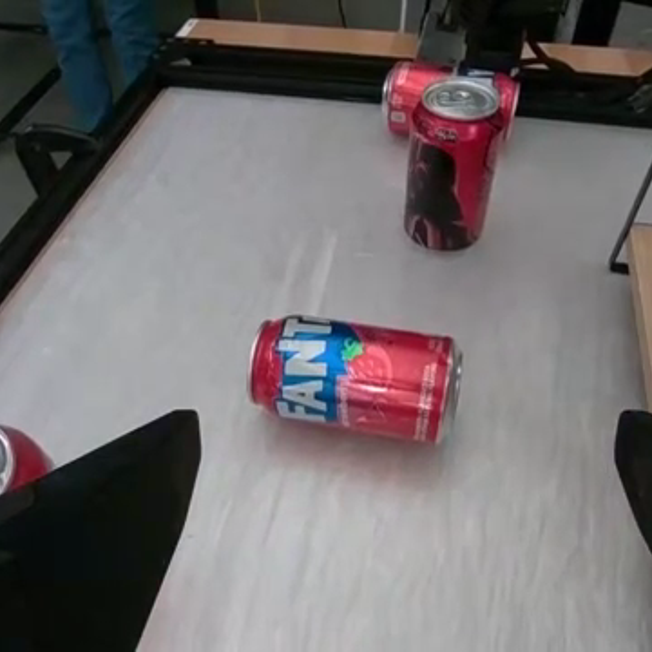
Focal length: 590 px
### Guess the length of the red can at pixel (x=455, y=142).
About 4.9in.

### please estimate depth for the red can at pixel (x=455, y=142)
About 15.6in.

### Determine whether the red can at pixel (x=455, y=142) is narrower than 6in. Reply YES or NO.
YES.

